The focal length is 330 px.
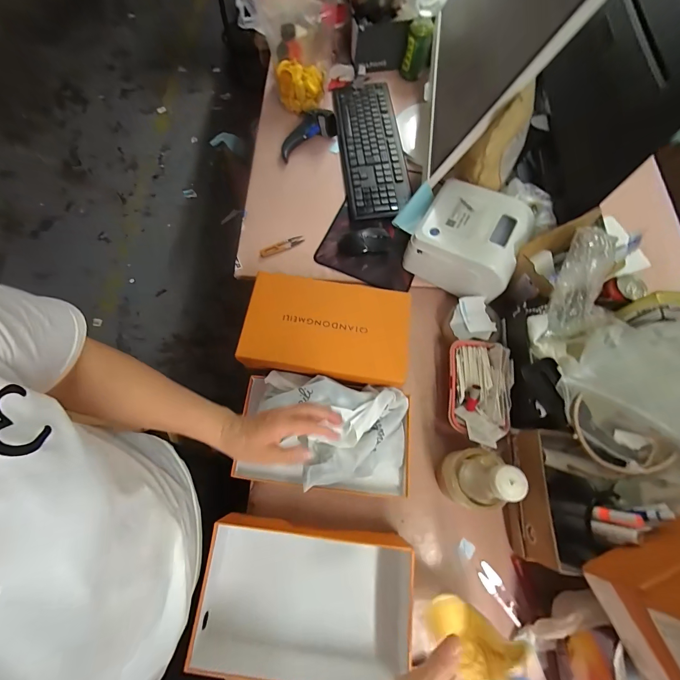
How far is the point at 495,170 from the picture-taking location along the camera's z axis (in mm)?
660

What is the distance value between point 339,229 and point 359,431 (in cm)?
45.4

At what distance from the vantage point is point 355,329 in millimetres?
576

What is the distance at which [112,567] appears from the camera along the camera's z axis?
0.844ft

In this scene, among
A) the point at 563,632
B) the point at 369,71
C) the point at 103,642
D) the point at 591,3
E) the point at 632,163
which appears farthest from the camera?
the point at 369,71

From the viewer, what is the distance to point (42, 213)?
56.07 inches

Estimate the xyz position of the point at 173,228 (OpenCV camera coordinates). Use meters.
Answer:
(-0.771, -0.516, 1.475)

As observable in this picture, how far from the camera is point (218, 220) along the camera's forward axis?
1390 mm

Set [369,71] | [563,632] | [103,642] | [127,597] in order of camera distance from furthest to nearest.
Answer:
[369,71]
[563,632]
[127,597]
[103,642]

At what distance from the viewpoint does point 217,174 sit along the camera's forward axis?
1.567 m

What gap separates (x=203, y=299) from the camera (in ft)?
4.367

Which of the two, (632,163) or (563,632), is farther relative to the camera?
(632,163)

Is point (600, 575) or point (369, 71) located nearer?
point (600, 575)

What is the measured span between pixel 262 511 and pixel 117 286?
1.288m

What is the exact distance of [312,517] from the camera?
1.811ft

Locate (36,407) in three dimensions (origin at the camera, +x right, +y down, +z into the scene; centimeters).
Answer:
(-21.2, 4.7, 22.1)

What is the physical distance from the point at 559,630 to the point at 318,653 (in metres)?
0.332

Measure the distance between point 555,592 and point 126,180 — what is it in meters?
2.051

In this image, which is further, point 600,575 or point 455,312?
point 455,312

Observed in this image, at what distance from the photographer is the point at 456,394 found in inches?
22.95

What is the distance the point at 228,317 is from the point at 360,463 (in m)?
0.996

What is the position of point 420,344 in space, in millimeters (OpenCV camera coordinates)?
(164, 9, 681)

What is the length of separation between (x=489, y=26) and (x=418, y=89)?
0.665 feet
